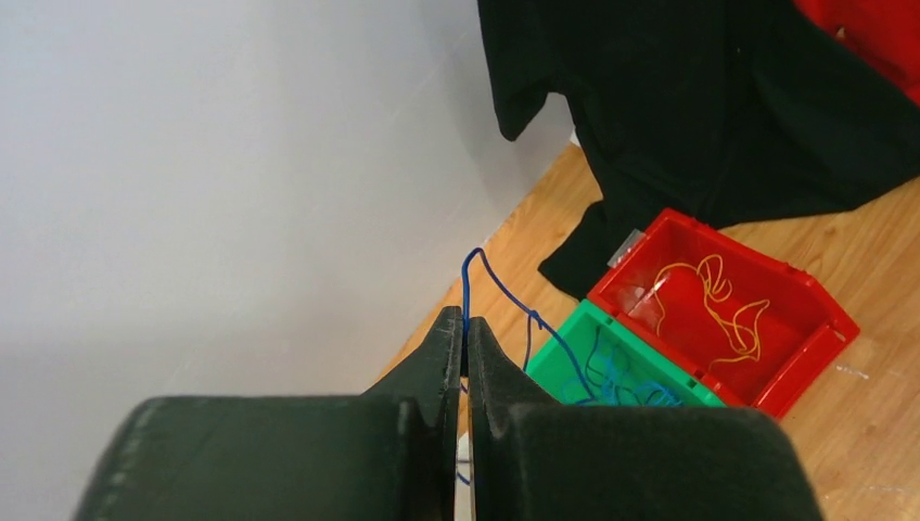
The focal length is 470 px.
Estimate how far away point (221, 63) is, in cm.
37.6
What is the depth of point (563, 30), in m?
0.381
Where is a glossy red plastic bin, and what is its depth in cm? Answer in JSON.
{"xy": [647, 295], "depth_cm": 50.1}
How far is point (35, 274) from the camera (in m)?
0.364
